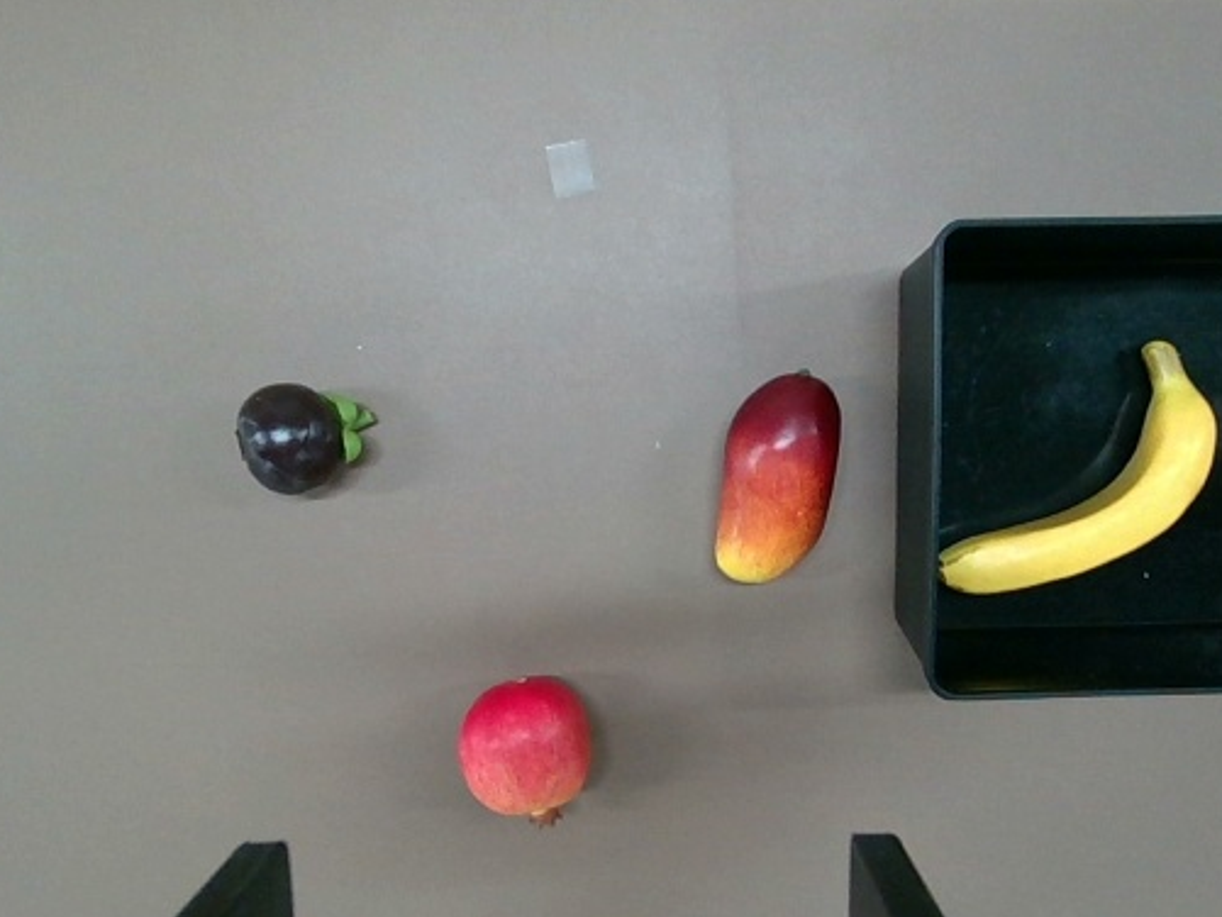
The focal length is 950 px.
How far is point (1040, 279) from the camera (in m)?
0.55
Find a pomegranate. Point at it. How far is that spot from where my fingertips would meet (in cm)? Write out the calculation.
Where the fingertips would meet: pixel (577, 858), depth ≈ 16.4 cm
Pomegranate: pixel (525, 747), depth ≈ 52.9 cm
Ahead = object depth − fingertip depth = 52.9 − 16.4 = 36.5 cm
Right of the fingertips ≈ -5.2 cm
Down from the fingertips ≈ 7.6 cm
Straight-line distance = √(ahead² + right² + down²) = √(36.5² + (-5.2)² + 7.6²) = 37.6 cm
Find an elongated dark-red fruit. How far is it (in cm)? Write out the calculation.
Position in the image: (776, 479)
Edges: (765, 581), (791, 373)
Apparent size = √((791 − 765)² + (581 − 373)²) = 210 px
Real size ≈ 11.8 cm
Distance from the camera = focal length × real size / apparent size = 950 × 11.8 / 210 = 53.4 cm
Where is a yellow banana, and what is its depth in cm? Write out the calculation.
Position in the image: (1106, 518)
Edges: (1005, 592), (1199, 393)
Apparent size = √((1199 − 1005)² + (592 − 393)²) = 278 px
Real size ≈ 15.7 cm
Distance from the camera = focal length × real size / apparent size = 950 × 15.7 / 278 = 53.7 cm
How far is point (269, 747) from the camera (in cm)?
59.9
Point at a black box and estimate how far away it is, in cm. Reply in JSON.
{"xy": [915, 467], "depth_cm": 52.0}
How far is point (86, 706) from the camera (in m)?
0.59
